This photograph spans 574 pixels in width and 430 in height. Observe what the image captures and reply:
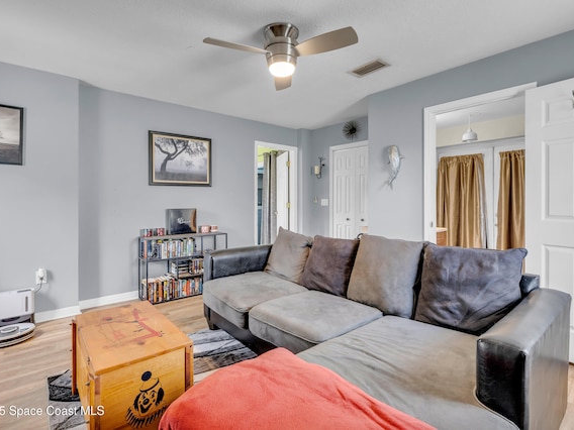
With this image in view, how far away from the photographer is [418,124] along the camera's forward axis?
3.28 m

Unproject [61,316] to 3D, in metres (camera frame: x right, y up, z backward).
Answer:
(-2.33, -1.05, -3.20)

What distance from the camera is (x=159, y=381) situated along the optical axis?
142 cm

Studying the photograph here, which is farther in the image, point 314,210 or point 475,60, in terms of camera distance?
point 314,210

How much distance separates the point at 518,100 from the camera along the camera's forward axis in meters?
3.84

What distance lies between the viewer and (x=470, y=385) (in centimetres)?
113

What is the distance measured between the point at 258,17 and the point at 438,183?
15.0 ft

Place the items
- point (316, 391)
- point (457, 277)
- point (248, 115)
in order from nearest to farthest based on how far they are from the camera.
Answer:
1. point (316, 391)
2. point (457, 277)
3. point (248, 115)

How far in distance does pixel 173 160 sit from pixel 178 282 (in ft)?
5.24

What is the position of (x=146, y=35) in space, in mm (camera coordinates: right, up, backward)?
(-1106, 1410, -2424)

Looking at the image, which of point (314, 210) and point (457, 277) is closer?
point (457, 277)

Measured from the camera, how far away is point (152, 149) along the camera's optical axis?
155 inches

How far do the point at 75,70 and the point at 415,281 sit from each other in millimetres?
3629

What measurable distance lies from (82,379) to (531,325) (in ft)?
6.92

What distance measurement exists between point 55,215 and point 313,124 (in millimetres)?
3826

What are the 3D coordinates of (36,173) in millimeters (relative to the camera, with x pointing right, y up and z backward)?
(-2476, 416, -3074)

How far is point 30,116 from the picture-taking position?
3.04m

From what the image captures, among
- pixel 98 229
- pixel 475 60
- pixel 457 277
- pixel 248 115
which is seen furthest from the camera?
pixel 248 115

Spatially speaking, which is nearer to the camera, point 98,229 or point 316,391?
point 316,391

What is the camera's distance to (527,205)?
247cm

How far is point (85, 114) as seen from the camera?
351 cm

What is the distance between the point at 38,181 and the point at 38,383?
1.97 meters

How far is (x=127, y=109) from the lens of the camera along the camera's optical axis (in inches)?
149
